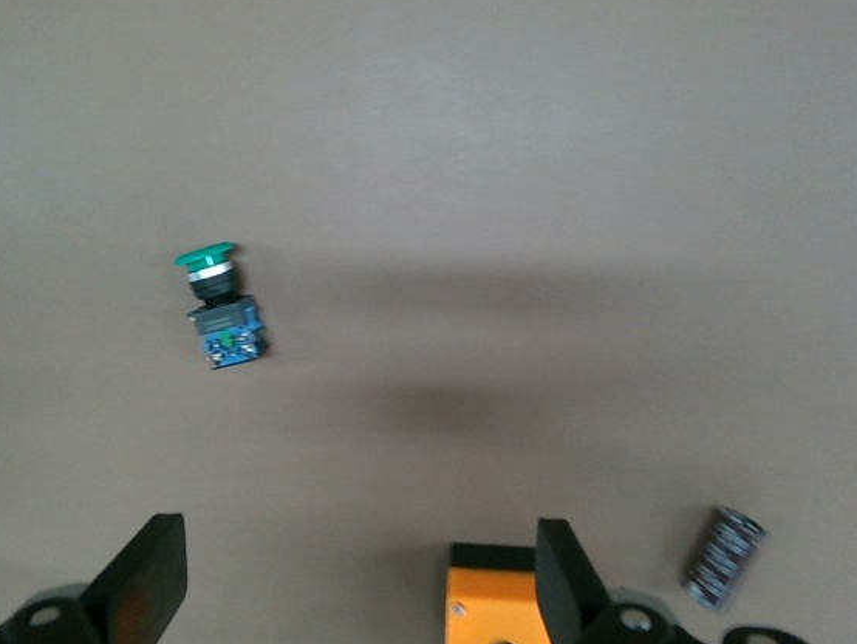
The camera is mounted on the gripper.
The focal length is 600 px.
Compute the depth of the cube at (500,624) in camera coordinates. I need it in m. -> Maybe 0.373 metres.
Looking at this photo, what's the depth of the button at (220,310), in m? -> It's roughly 0.383 metres from the lens.
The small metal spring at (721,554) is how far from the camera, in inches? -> I'd say 15.4 inches.
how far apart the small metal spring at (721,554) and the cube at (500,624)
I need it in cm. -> Looks like 15.5 centimetres.
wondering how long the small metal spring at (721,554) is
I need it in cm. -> I'd put the small metal spring at (721,554) at 6.8 centimetres.
